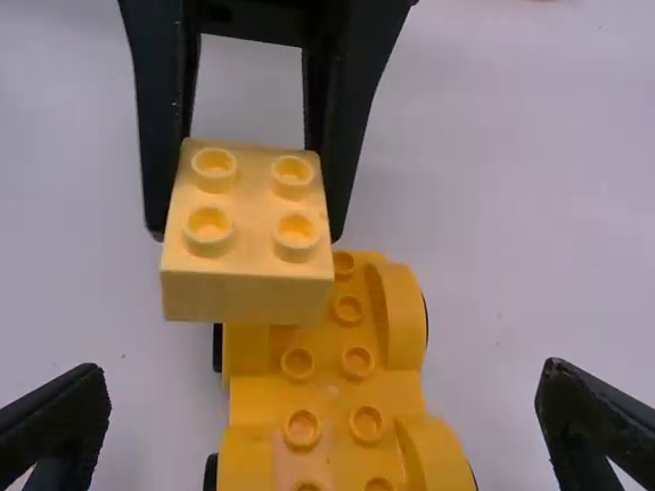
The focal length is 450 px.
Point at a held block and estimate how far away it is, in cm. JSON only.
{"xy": [246, 235], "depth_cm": 8.7}
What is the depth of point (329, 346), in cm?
12.1
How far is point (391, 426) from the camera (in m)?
0.11
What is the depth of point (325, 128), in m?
0.10
